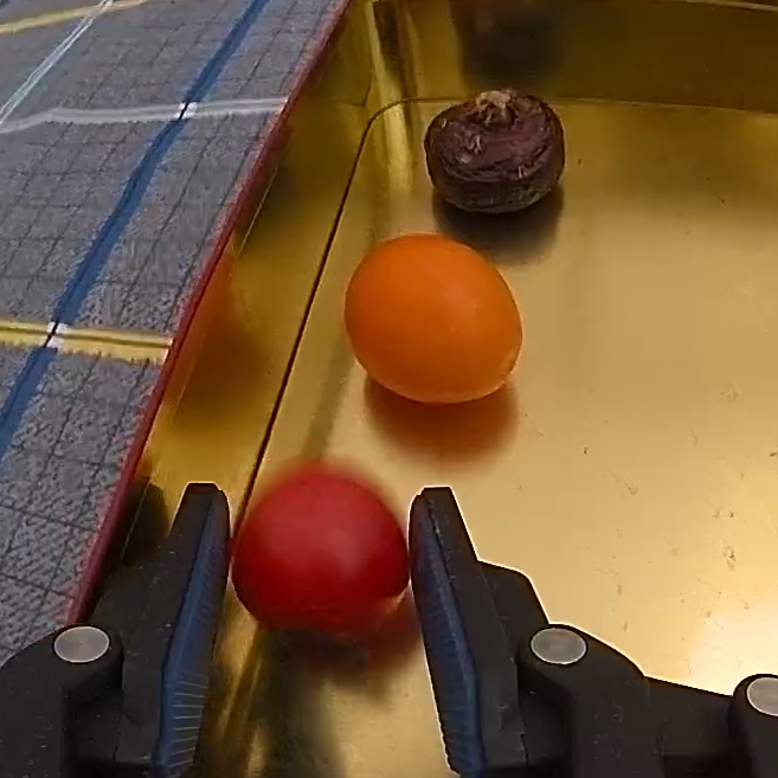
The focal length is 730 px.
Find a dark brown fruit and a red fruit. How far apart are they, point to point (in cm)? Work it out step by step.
Dark brown fruit: pixel (497, 147), depth ≈ 18.2 cm
Red fruit: pixel (320, 559), depth ≈ 9.8 cm
Difference in the image plane ≈ 9.1 cm
Depth difference = 18.2 - 9.8 = 8.4 cm
Straight-line distance = √(difference in the image plane² + depth difference²) = √(9.1² + 8.4²) = 12.4 cm
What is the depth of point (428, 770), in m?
0.111
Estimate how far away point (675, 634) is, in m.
0.115
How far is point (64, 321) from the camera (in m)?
0.206
